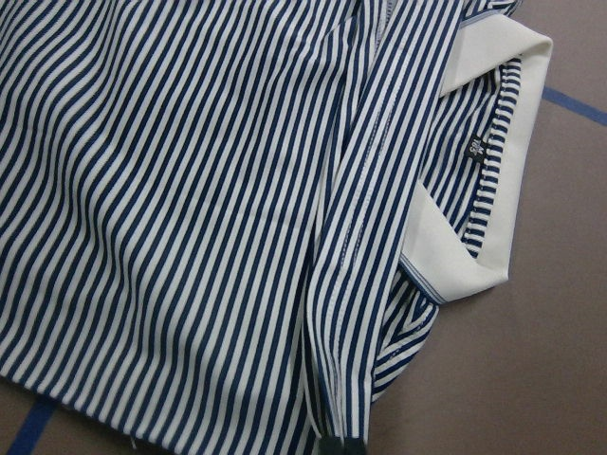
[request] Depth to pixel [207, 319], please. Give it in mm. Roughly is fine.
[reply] The camera is 210 millimetres from pixel [207, 319].
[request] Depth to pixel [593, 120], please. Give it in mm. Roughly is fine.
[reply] The camera is 290 millimetres from pixel [593, 120].
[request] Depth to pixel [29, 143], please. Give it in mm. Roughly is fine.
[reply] The camera is 227 millimetres from pixel [29, 143].
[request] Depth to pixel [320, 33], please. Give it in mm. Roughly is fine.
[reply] The camera is 262 millimetres from pixel [320, 33].
